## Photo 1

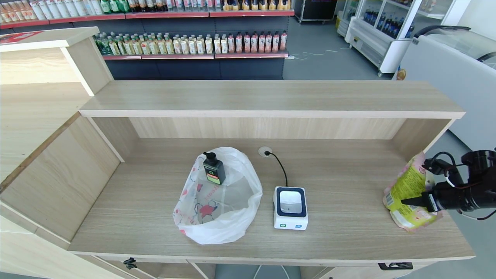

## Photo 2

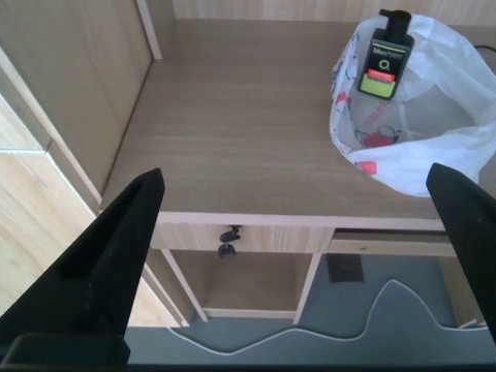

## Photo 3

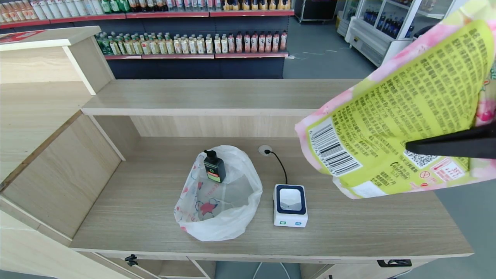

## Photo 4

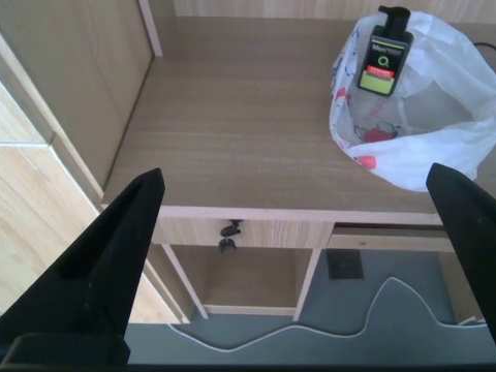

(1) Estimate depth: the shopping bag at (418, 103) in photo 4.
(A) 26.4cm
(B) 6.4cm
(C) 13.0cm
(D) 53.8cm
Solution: D
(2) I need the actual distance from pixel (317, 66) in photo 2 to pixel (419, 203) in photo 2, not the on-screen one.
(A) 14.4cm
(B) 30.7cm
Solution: B
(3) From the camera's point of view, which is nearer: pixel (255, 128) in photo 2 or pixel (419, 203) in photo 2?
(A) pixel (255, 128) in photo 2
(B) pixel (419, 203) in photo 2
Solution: B
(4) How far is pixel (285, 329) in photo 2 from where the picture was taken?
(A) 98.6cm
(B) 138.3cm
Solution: A
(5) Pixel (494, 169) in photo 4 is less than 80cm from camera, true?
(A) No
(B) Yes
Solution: B
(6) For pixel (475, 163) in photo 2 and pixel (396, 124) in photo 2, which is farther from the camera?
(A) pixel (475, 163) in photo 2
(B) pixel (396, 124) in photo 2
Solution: B
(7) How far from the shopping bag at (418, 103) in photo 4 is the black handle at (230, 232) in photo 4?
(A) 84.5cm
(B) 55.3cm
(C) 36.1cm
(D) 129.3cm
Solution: C
